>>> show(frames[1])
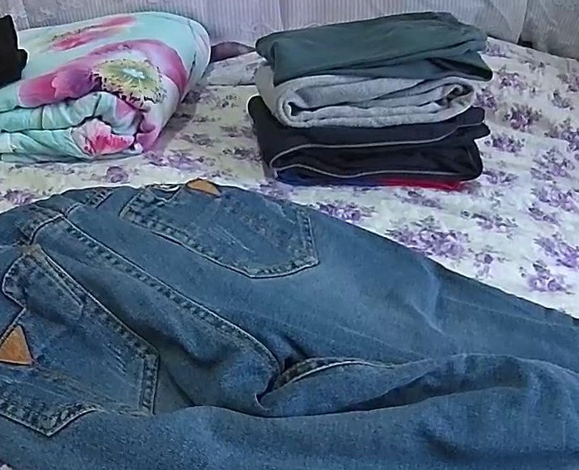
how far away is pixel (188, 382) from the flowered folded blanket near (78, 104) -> 40.9 cm
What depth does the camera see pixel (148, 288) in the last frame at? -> 27.9 cm
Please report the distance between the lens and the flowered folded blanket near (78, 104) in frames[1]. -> 54.1 cm
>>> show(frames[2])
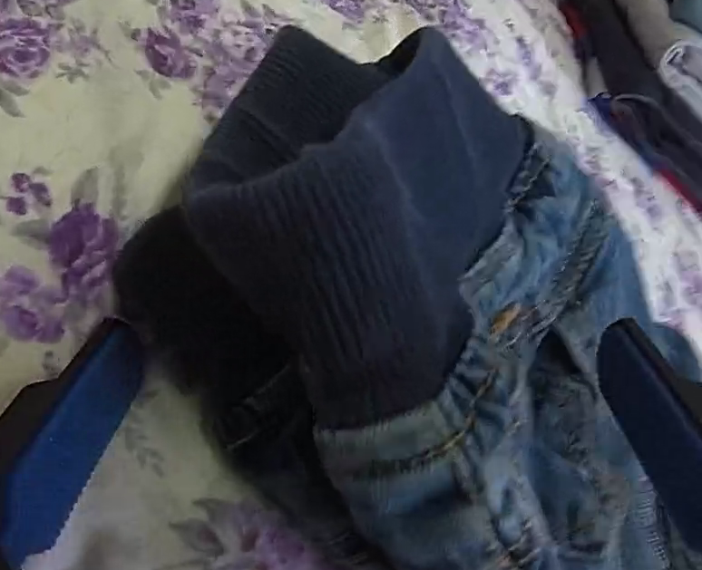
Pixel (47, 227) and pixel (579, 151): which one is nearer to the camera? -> pixel (47, 227)
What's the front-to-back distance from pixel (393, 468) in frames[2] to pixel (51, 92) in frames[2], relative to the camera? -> 2.7 cm
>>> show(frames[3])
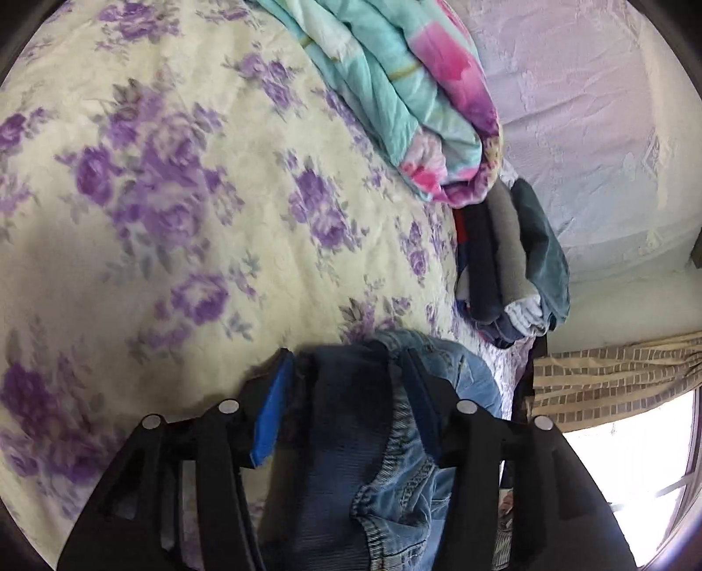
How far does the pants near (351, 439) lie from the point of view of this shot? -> 9.8 cm
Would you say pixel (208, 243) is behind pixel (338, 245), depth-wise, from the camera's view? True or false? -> false
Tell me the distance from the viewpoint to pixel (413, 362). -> 10.7 cm
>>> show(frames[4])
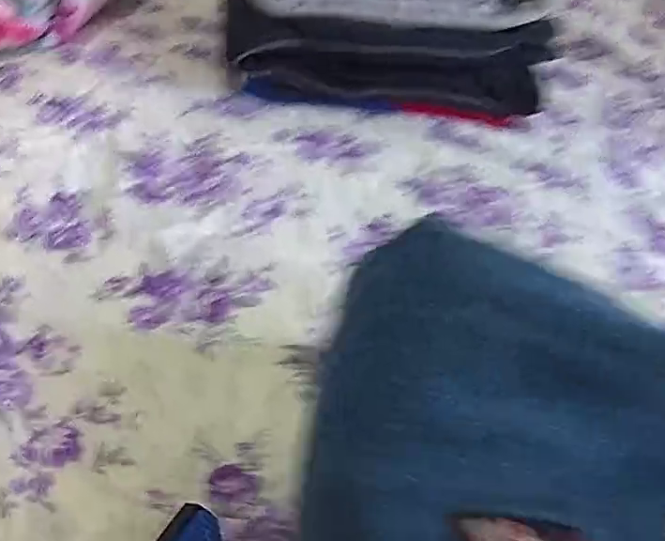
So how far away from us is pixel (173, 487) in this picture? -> 16.3 cm
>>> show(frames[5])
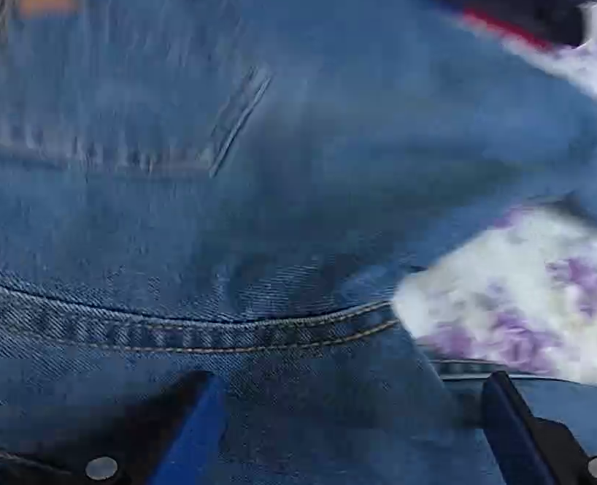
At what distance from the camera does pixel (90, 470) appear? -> 6.7 cm
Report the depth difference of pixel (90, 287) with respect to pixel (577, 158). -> -11.5 cm
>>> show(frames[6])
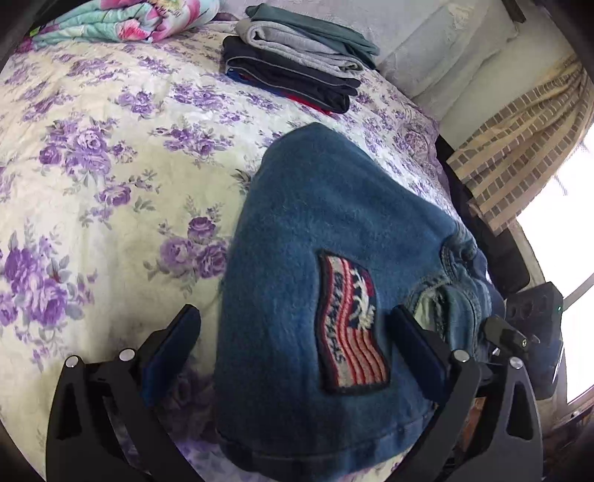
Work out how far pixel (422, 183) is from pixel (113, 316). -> 67.9 cm
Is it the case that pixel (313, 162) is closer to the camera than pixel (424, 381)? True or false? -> false
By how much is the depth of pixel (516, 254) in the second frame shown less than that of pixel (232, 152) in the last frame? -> 5.5 cm
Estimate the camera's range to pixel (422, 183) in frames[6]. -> 55.1 cm
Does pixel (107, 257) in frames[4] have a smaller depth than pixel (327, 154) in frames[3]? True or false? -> false
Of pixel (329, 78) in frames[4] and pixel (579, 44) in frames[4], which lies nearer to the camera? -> pixel (329, 78) in frames[4]
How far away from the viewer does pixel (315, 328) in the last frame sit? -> 7.9 cm
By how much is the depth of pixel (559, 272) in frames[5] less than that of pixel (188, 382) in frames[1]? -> 7.3 cm
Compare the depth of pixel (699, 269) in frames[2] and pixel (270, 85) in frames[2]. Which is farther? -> pixel (699, 269) in frames[2]
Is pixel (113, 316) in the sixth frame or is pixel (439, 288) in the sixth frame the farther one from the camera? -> pixel (439, 288) in the sixth frame
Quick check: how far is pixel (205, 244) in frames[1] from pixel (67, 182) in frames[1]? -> 23.4 cm
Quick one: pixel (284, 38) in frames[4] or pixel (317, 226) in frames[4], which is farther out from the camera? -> pixel (284, 38) in frames[4]
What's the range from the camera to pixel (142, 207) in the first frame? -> 33.9 cm
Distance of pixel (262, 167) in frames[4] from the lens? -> 32.2 cm
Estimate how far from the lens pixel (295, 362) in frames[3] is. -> 11.3 cm
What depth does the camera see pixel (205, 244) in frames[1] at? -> 33.1 cm
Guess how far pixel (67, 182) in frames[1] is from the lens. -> 48.2 cm
